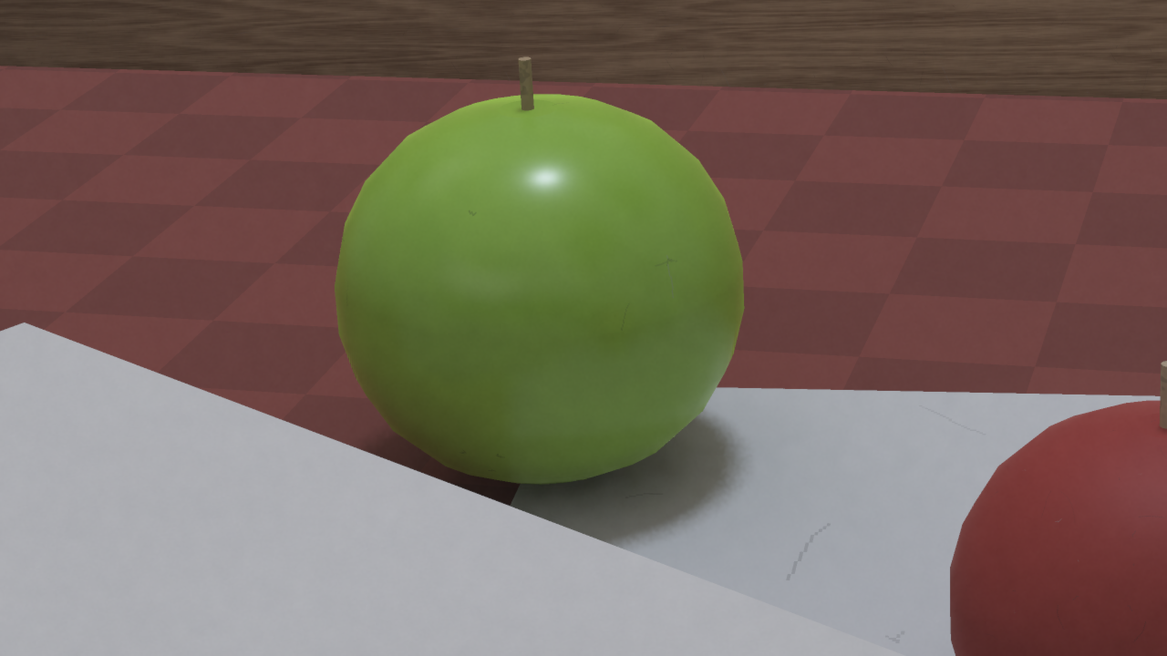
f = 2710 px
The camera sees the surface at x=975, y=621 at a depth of 41 cm.
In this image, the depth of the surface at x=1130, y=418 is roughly 42 cm.
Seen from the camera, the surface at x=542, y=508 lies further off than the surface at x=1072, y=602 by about 14 cm.
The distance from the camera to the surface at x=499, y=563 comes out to 40 cm.
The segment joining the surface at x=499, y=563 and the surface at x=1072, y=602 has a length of 8 cm.
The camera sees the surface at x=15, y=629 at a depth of 39 cm.
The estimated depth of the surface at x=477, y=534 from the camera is 41 cm.
